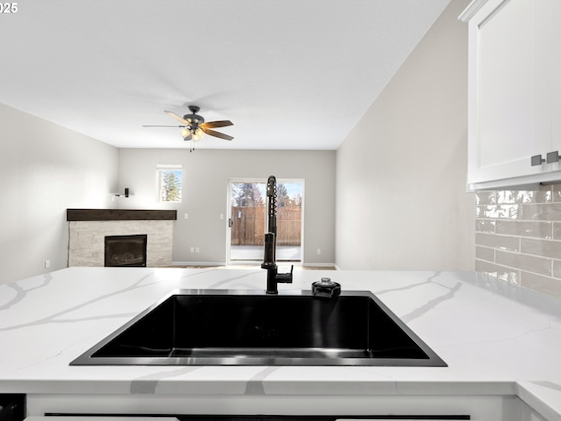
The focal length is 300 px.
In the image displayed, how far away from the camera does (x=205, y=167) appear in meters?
6.77

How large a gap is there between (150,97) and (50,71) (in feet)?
3.21

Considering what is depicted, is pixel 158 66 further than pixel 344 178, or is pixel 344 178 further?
pixel 344 178

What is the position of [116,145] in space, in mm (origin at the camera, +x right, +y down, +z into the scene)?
(-3602, -1435, 6653)

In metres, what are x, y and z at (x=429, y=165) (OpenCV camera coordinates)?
(1.09, -0.33, 2.15)

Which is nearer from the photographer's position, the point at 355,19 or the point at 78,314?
the point at 78,314

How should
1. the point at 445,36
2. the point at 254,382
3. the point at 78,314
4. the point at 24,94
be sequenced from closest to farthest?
the point at 254,382, the point at 78,314, the point at 445,36, the point at 24,94

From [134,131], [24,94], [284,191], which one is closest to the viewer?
[24,94]

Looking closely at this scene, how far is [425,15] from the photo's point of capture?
6.86 ft

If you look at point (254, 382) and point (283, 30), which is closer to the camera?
point (254, 382)

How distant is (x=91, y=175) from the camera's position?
237 inches

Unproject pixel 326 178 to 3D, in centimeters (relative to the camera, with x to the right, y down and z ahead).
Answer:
(105, -71, 670)

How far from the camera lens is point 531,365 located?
1.85 feet

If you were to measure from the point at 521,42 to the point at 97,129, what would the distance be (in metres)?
6.11

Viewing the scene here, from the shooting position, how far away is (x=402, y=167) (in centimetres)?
268

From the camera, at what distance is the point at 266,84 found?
3.34 metres

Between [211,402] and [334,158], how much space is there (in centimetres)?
650

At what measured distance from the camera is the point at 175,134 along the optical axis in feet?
18.2

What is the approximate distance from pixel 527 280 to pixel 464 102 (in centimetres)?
107

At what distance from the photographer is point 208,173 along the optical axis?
6763 mm

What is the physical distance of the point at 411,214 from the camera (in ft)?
8.03

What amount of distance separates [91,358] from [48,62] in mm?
3477

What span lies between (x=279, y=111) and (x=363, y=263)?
7.92 feet
